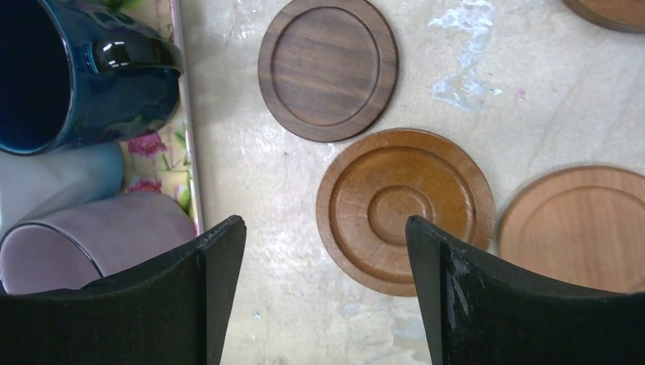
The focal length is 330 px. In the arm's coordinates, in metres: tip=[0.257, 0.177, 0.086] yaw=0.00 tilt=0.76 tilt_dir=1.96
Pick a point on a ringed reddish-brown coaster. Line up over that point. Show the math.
Ringed reddish-brown coaster: pixel (404, 174)
Going straight down, the gripper lands at: (362, 191)
Offset right in the image ~ 0.026 m
Offset up in the image ~ 0.013 m
Image right, in the arm's axes = (cos(yaw), sin(yaw)) = (cos(0.00), sin(0.00)) = (1.000, 0.000)
Image up, in the arm's axes = (-sin(yaw), cos(yaw)) = (0.000, 1.000)
Move = offset right * image right + offset up * image up = 0.026 * (1.000, 0.000) + 0.013 * (0.000, 1.000) = (0.026, 0.013) m
Goal = tip + move = (0.257, 0.177) + (0.026, 0.013) = (0.283, 0.190) m
Distance to move = sqrt(0.026**2 + 0.013**2) = 0.029 m
Lined up before moving (within 0.02 m)? 0.029 >= 0.02, so no
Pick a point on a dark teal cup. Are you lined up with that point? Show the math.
Dark teal cup: pixel (90, 68)
Going straight down, the gripper lands at: (362, 191)
Offset right in the image ~ -0.116 m
Offset up in the image ~ 0.071 m
Image right, in the arm's axes = (cos(yaw), sin(yaw)) = (cos(0.00), sin(0.00)) = (1.000, 0.000)
Image up, in the arm's axes = (-sin(yaw), cos(yaw)) = (0.000, 1.000)
Move = offset right * image right + offset up * image up = -0.116 * (1.000, 0.000) + 0.071 * (0.000, 1.000) = (-0.116, 0.071) m
Goal = tip + move = (0.257, 0.177) + (-0.116, 0.071) = (0.141, 0.248) m
Distance to move = sqrt((-0.116)**2 + 0.071**2) = 0.136 m
Lined up (within 0.02 m)? 0.136 >= 0.02, so no
